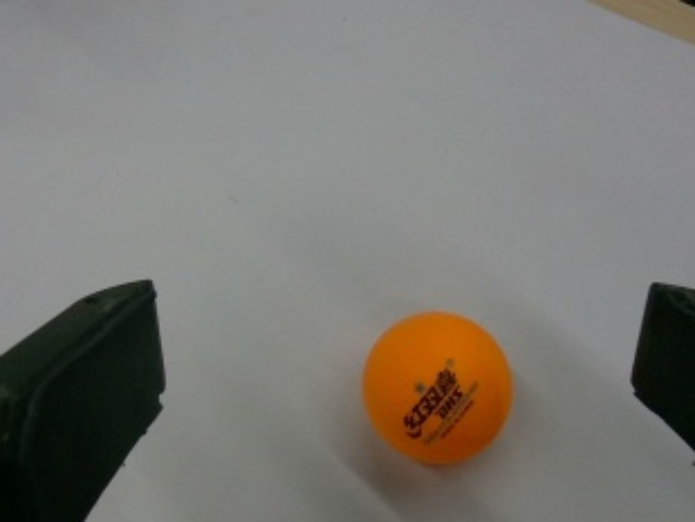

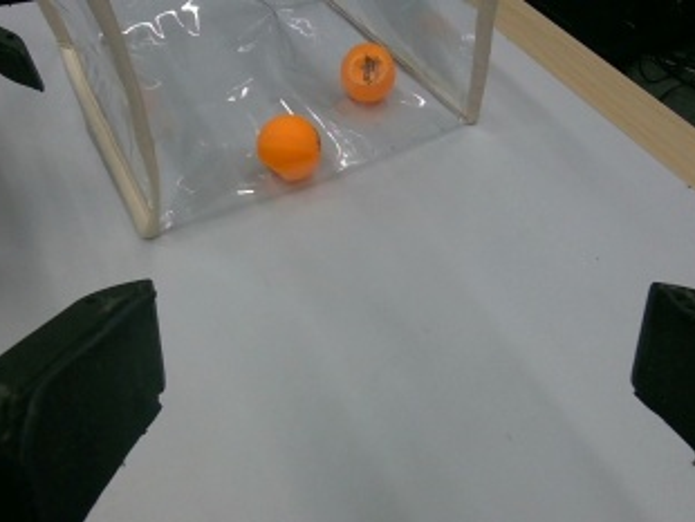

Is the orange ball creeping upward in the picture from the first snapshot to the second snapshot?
yes
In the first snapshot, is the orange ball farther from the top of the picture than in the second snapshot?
yes
